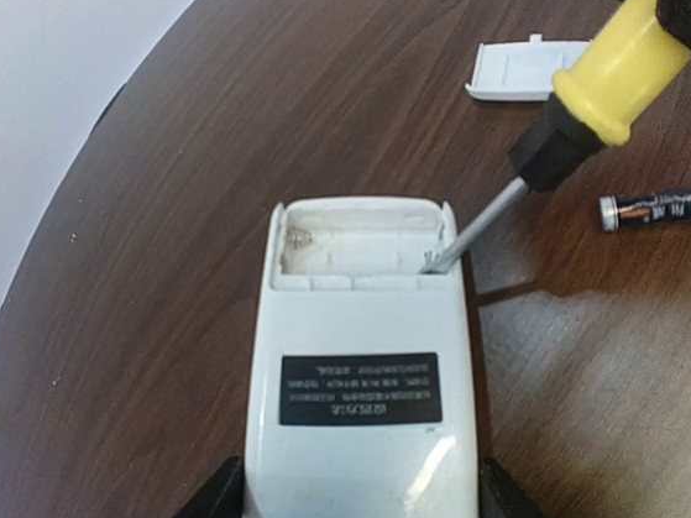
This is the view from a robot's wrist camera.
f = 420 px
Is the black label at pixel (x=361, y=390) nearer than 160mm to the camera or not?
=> Yes.
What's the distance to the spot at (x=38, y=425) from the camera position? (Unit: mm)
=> 253
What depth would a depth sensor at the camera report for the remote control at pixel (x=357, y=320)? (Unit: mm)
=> 101
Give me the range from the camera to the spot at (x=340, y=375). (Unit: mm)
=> 93
